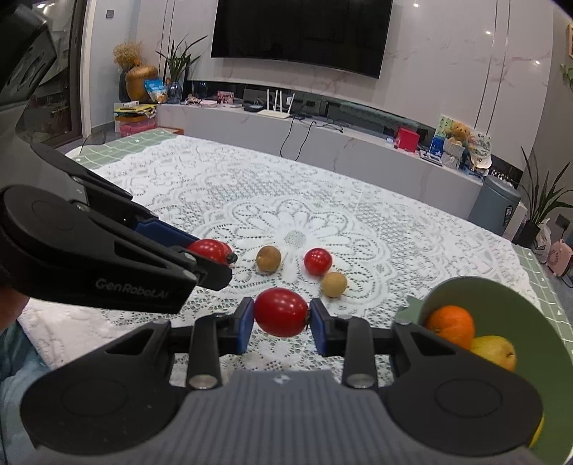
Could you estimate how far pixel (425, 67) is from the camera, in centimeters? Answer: 124.0 centimeters
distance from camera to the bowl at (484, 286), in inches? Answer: 7.5 inches
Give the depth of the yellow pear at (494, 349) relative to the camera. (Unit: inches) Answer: 5.8 inches
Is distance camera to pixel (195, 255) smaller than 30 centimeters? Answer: yes
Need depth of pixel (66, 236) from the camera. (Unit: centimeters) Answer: 6.3 centimeters
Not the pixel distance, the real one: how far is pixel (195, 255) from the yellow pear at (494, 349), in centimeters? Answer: 22.7 centimeters
